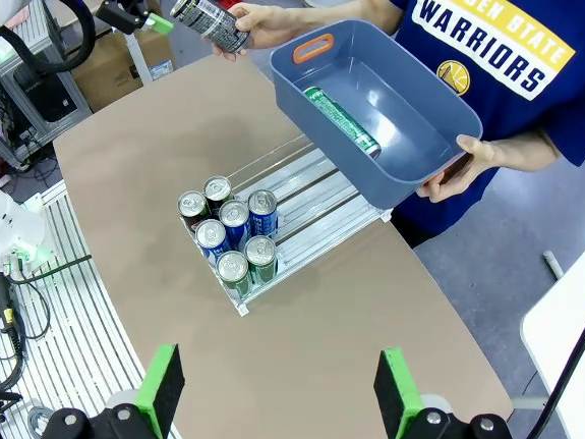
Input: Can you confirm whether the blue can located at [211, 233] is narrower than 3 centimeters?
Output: nope
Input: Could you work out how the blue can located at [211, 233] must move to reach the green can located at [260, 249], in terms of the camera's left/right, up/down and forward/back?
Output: 8.4 centimeters to the right; 2.6 centimeters down; 0.8 centimeters back
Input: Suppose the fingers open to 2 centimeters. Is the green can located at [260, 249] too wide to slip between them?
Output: yep
